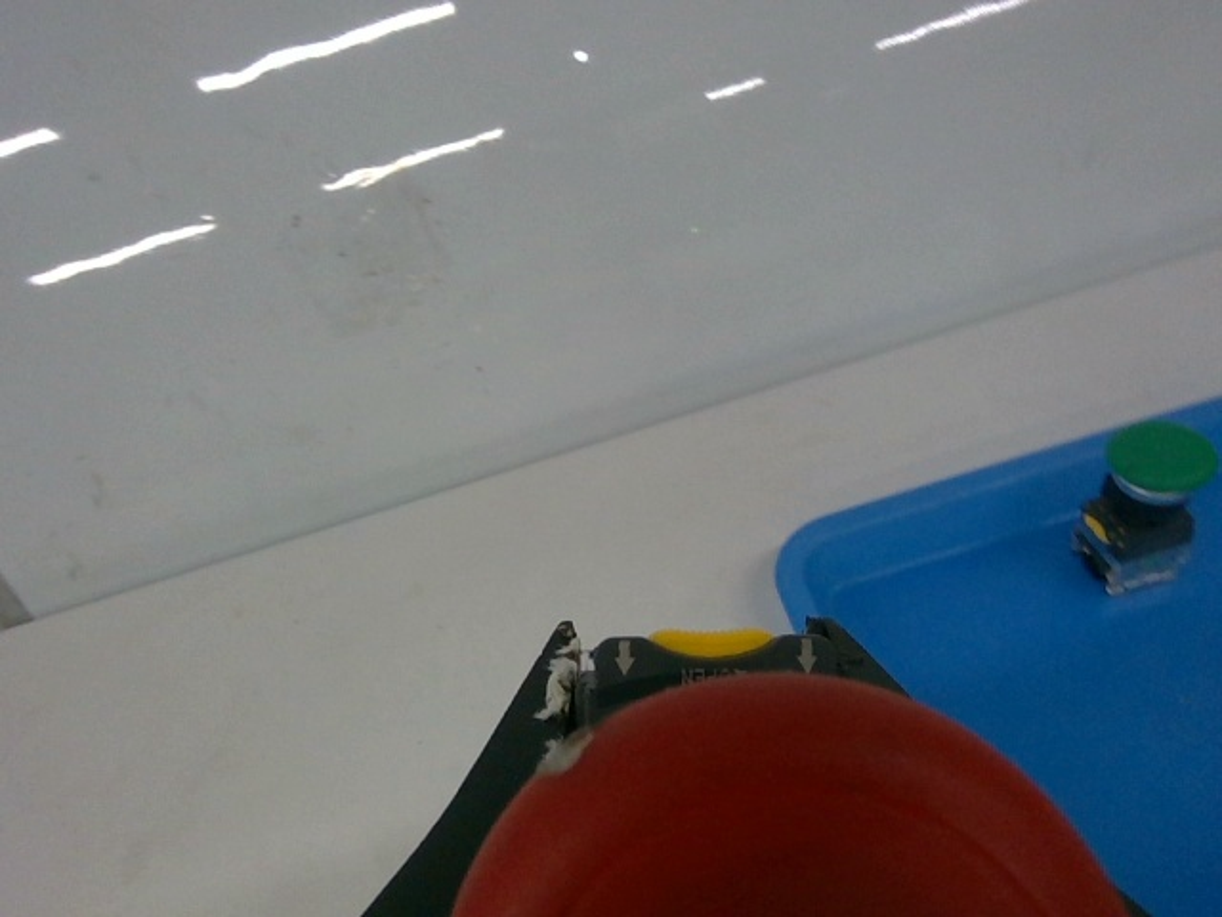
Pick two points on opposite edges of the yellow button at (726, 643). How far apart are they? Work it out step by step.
True span ≈ 1.3 cm
Edge pixels: (657, 645), (768, 642)
Apparent span = √((768 - 657)² + (645 - 642)²) = 111 px
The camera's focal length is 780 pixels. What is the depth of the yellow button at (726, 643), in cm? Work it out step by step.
Distance = focal length × true span / apparent span = 780 × 1.3 / 111 = 9.1 cm
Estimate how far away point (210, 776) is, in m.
0.393
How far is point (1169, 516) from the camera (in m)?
0.316
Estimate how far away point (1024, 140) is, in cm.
48.6
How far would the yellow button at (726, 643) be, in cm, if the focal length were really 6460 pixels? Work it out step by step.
Distance = focal length × true span / apparent span = 6460 × 1.3 / 111 = 75.7 cm
